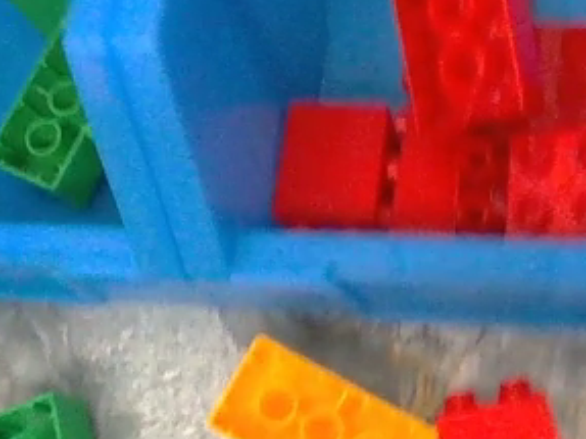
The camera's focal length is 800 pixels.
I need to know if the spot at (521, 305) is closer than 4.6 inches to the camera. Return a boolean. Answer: false
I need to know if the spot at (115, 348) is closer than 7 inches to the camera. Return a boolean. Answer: false
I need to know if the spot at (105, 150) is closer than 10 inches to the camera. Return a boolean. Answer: true
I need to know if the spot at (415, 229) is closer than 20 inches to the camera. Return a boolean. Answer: true
